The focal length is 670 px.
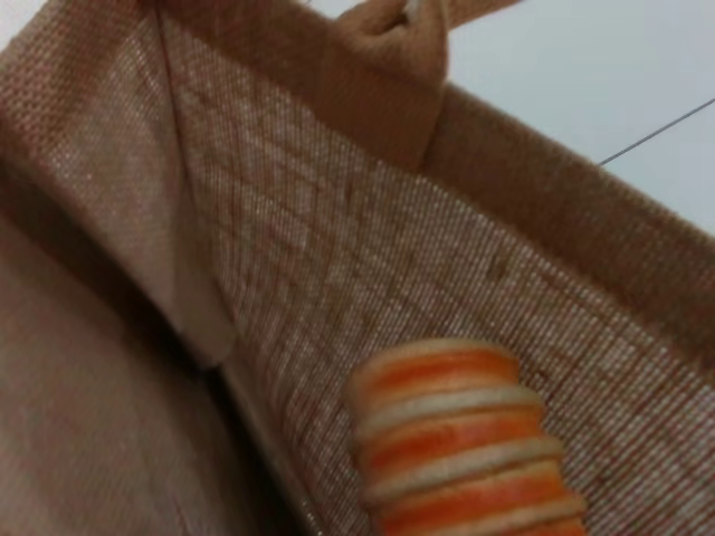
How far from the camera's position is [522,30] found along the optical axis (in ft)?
1.42

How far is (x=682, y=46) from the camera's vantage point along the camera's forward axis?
0.42 metres

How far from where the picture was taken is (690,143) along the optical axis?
404 mm

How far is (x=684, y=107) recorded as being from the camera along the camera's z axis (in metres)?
0.41

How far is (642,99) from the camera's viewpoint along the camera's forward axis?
0.41 meters

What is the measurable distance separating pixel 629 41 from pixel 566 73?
0.144 ft

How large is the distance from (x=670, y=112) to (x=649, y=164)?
0.124 ft

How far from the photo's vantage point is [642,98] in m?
0.41

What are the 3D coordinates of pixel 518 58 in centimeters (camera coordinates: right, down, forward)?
(9.6, -13.2, 42.6)

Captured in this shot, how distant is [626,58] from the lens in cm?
42.3

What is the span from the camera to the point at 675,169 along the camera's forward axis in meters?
0.40

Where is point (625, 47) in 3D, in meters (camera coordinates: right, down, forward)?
(0.162, -0.138, 0.425)

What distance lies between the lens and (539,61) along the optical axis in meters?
0.43

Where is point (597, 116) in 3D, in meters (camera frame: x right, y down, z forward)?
(0.141, -0.093, 0.414)
